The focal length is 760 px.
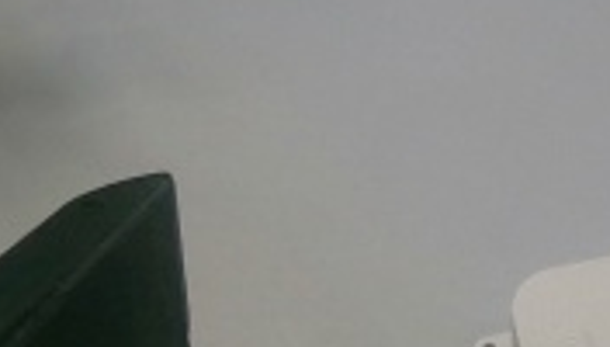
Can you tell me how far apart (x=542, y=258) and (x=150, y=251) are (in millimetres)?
210

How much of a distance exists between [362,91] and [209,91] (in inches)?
3.30

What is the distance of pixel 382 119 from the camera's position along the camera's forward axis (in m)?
0.353

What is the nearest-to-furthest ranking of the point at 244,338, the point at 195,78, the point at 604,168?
the point at 244,338 → the point at 604,168 → the point at 195,78

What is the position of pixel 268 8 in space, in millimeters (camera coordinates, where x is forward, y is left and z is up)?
(470, 21, 101)

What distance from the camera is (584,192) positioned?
0.939 feet

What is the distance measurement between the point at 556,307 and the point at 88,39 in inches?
14.37

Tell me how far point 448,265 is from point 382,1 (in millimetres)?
222

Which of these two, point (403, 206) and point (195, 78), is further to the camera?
point (195, 78)

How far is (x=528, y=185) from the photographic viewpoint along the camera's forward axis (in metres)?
0.296

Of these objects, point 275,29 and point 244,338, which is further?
point 275,29

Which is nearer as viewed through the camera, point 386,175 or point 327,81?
point 386,175

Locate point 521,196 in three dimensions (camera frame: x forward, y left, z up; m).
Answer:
(0.292, -0.086, -0.009)

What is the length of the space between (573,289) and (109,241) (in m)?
0.169

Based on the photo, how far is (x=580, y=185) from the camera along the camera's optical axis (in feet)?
0.947

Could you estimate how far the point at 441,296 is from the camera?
0.861 feet

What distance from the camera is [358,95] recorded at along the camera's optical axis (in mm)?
373

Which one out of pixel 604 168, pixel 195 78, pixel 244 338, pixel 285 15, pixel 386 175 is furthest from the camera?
pixel 285 15

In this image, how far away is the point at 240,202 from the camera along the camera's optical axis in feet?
1.081

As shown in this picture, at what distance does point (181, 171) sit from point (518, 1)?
0.686 ft

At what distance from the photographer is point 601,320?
0.660 feet

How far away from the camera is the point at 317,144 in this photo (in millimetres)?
350

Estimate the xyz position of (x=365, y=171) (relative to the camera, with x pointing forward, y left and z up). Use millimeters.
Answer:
(327, -27, 1)
